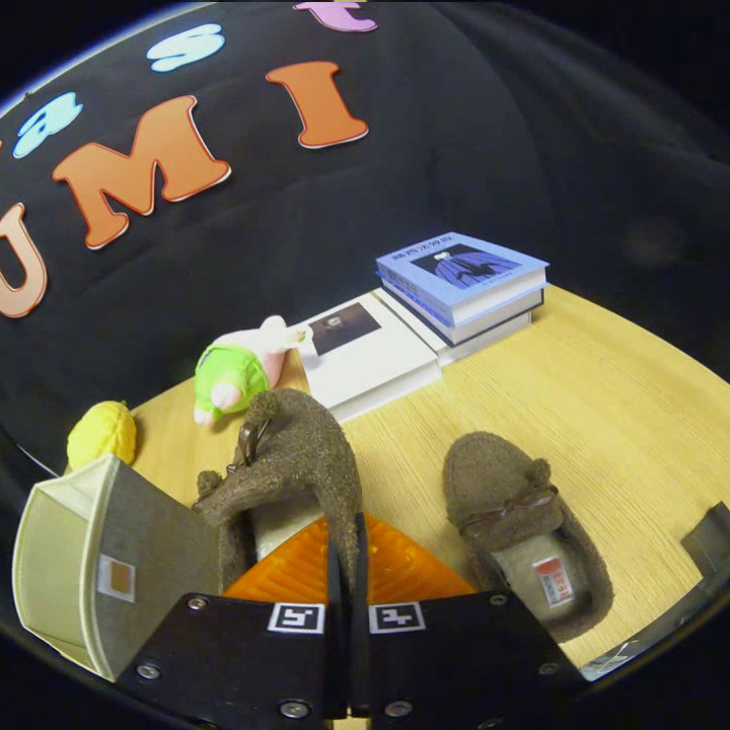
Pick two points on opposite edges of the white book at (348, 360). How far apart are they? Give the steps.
Actual size ≈ 16.4 cm
Endpoints: (307, 379), (412, 331)
Apparent size = sqrt((412 - 307)^2 + (379 - 331)^2) = 115 px
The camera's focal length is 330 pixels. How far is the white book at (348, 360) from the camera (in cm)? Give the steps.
Distance from the camera = focal length * actual size / apparent size = 330 * 16.4 / 115 = 47.1 cm
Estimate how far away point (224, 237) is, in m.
0.599
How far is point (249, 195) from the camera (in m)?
0.560
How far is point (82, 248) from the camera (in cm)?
49.5
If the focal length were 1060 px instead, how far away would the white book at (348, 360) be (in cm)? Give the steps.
Distance from the camera = focal length * actual size / apparent size = 1060 * 16.4 / 115 = 151.2 cm
